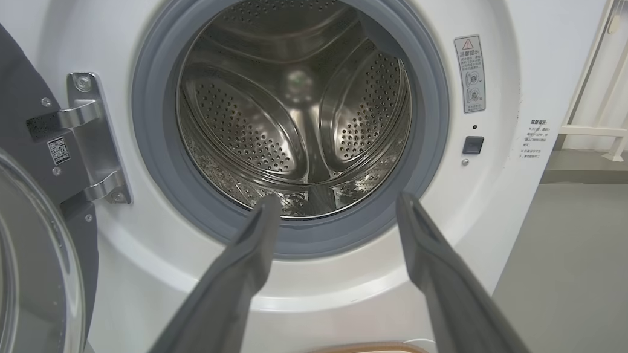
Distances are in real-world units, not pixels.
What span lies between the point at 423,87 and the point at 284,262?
281 mm

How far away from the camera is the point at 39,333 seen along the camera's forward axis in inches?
8.96

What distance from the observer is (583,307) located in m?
0.670

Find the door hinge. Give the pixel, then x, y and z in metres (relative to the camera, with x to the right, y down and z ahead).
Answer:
(93, 136), at (-0.214, -0.039, 0.294)

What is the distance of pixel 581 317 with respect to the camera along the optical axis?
64.6 centimetres

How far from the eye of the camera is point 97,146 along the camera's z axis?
300 mm

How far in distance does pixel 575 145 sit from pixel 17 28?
177.6cm

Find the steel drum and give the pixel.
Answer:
(295,112)

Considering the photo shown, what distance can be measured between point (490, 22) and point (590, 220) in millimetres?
1133

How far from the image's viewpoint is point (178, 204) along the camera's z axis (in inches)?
13.67

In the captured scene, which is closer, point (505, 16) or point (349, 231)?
point (505, 16)

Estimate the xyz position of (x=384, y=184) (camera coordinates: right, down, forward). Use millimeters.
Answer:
(95, 10, 388)

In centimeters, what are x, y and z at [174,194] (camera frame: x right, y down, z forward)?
(-15.5, 1.9, 34.2)

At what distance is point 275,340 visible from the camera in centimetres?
44.7

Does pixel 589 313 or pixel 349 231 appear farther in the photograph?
pixel 589 313

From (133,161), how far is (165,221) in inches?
3.18

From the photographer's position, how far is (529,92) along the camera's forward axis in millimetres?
284

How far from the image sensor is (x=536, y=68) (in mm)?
272

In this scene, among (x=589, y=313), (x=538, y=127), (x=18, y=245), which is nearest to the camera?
(x=18, y=245)
